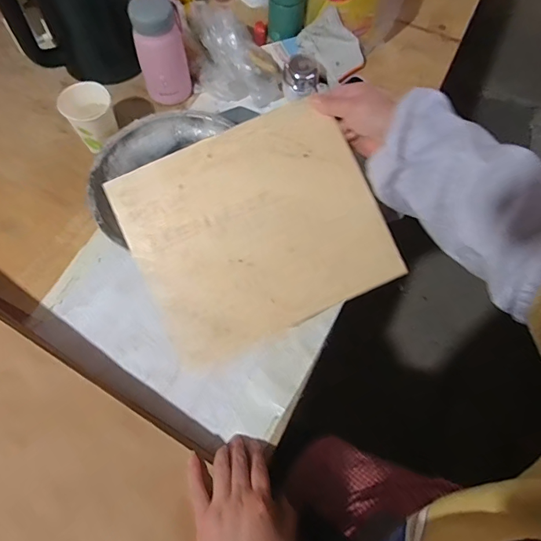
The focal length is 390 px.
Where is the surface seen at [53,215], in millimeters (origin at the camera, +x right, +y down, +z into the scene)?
(-318, -81, 571)

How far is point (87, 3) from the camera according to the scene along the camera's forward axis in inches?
22.85

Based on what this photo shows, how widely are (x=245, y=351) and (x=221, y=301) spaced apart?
95mm

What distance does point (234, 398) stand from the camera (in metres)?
0.484

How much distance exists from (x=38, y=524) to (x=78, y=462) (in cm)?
6.0

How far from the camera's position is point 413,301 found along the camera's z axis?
126.1 cm

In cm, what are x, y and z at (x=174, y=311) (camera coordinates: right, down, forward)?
(-10.7, 4.6, 43.7)

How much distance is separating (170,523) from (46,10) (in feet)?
2.286

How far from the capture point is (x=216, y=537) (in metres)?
0.378

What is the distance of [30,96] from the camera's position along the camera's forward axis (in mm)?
651

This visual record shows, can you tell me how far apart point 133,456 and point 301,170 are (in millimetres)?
366

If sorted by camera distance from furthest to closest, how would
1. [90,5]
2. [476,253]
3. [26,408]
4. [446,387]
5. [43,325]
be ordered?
[446,387] > [90,5] > [43,325] > [26,408] > [476,253]

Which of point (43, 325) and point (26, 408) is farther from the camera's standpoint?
point (43, 325)

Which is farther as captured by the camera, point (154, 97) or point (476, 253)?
point (154, 97)

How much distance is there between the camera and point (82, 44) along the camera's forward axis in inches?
24.13

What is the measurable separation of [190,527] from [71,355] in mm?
247

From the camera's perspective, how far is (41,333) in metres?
0.500

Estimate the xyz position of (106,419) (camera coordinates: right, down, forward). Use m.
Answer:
(-0.178, 0.162, 0.423)

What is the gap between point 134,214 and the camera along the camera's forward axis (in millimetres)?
447

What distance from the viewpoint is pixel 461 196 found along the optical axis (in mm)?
374

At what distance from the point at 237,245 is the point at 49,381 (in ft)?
0.840

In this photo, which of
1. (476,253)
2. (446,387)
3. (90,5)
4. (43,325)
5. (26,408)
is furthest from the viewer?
(446,387)

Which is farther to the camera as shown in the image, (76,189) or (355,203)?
(76,189)
